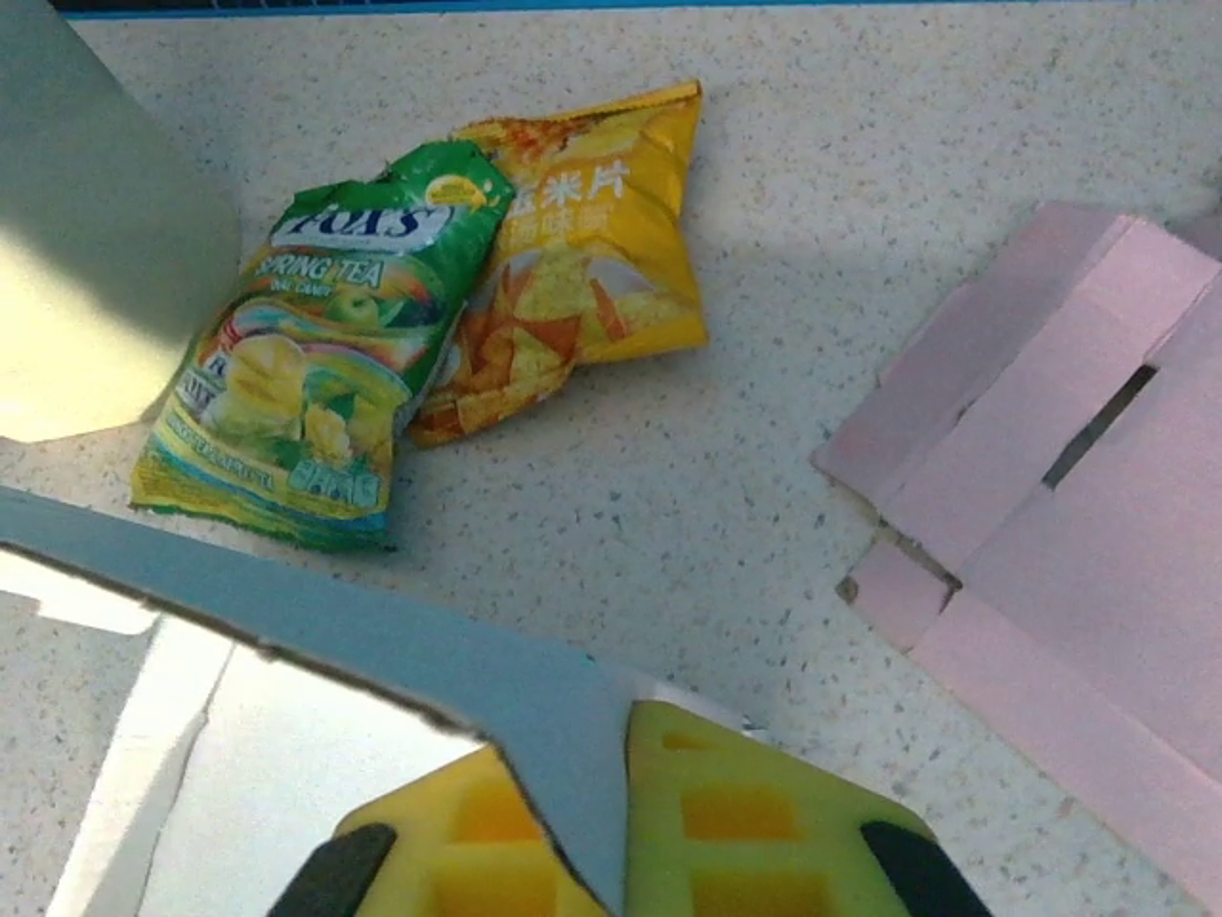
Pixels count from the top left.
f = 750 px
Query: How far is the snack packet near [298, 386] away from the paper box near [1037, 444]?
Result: 25.2 centimeters
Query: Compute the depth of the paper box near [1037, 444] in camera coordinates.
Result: 23.2 centimeters
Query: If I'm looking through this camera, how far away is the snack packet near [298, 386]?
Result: 27.2 centimeters
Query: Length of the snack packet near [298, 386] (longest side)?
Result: 15.1 centimeters
